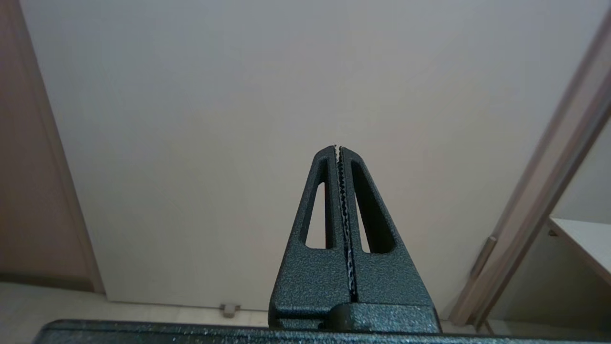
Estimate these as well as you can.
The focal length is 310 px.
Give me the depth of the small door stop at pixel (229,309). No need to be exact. around 79cm
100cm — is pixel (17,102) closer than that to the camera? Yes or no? yes
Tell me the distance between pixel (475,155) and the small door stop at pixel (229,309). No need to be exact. around 68cm
